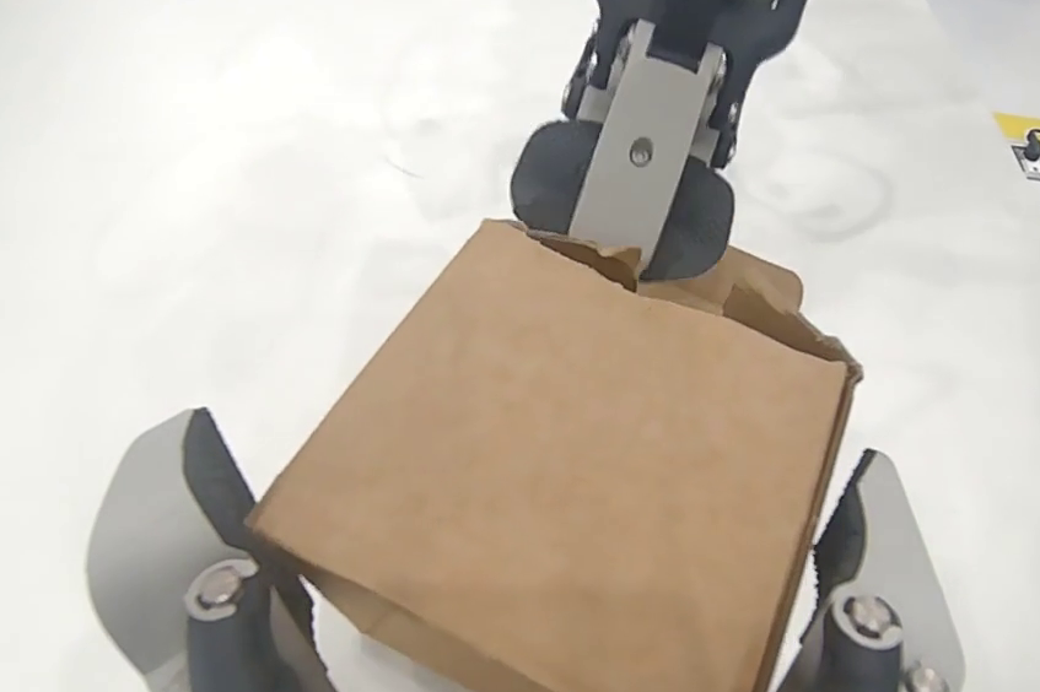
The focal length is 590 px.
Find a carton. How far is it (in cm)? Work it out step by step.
Pixel: (564, 471)
Edge pixels: (339, 399), (793, 593)
Size in pixels = sqrt((793 - 339)**2 + (593 - 399)**2) = 494 px
Physical size ~ 8.2 cm
Depth = focal length * physical size / size in pixels = 590 * 8.2 / 494 = 9.8 cm
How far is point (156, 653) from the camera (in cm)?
8.0
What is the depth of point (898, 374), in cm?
21.5
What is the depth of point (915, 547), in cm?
9.6
